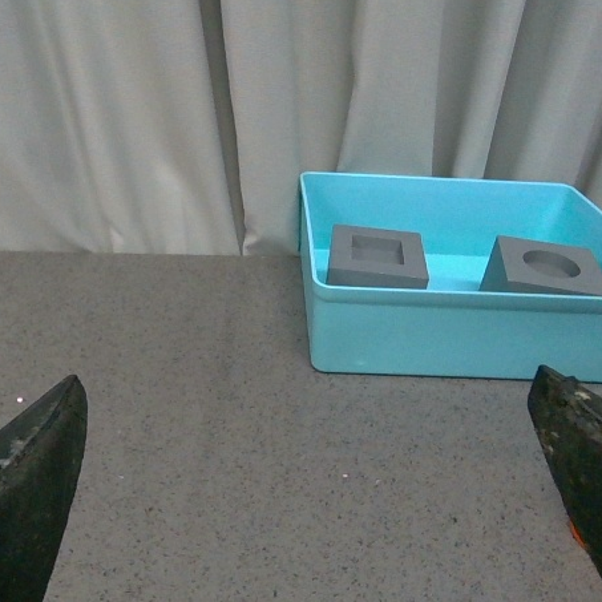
The side of the gripper that the square-recess cube located at (371, 257) is on is the right.
Centering the tool tip on the blue box located at (451, 328) calls for a sideways translation of 0.16m to the right.
The along-axis distance from the fingertips to the blue box located at (451, 328) works out to 0.29m.
